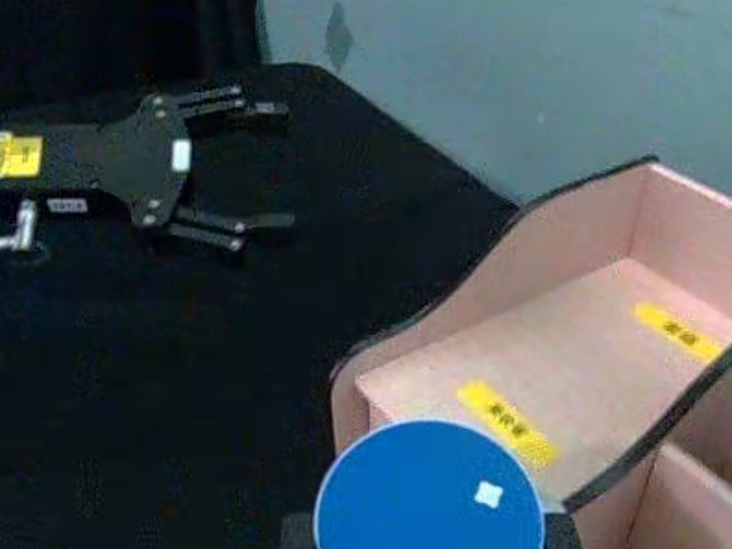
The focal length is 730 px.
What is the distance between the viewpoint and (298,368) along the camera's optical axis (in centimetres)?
44.1

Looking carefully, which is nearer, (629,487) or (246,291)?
(629,487)

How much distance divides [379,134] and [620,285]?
0.398 m

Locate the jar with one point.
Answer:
(426, 536)

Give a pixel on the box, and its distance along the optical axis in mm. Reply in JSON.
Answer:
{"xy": [585, 331], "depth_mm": 334}

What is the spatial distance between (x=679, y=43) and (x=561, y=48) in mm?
103

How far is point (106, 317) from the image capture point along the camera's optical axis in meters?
0.485

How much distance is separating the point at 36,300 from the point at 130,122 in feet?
0.602

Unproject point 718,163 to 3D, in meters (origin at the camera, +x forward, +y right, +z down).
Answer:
(0.418, 0.205, -0.065)

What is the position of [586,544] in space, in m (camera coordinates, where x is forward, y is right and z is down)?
(0.256, 0.080, 0.098)

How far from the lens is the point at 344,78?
829mm

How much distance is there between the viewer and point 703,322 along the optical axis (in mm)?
338

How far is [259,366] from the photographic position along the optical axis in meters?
0.443

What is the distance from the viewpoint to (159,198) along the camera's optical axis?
0.358 metres

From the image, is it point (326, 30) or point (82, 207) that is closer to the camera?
point (82, 207)

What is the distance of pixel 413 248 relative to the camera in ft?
1.800

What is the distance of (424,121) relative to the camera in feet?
2.306

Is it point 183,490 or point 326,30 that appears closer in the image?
point 183,490

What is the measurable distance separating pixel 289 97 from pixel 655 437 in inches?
24.70
